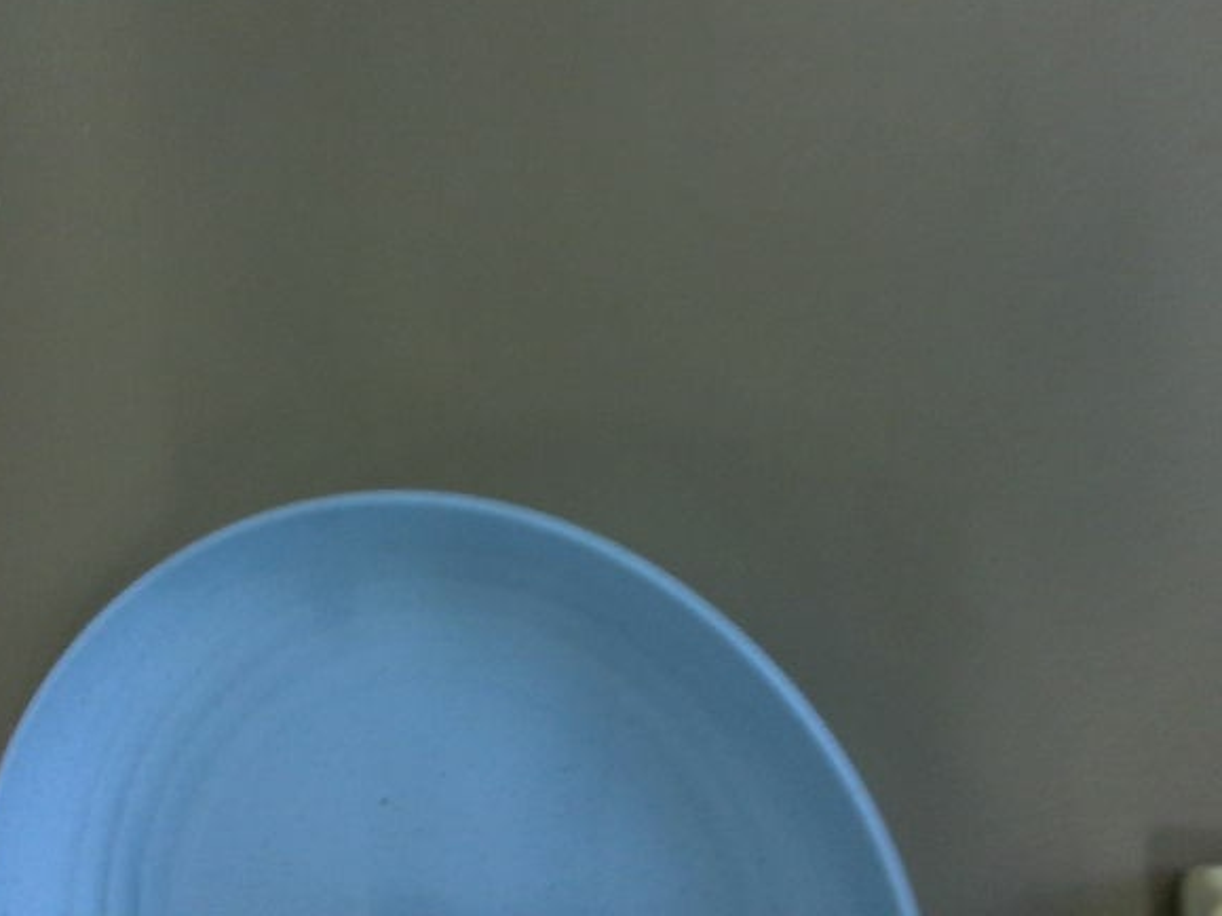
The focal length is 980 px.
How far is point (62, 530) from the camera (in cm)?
27.2
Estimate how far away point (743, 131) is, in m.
0.23
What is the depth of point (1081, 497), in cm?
21.3
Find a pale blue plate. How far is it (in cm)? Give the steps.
Pixel: (370, 703)
Edges: (32, 703), (805, 703)
Size in the image = 805 − 32 = 773 px
Actual size ≈ 18.3 cm
Depth = focal length × actual size ÷ size in the image = 980 × 18.3 ÷ 773 = 23.2 cm
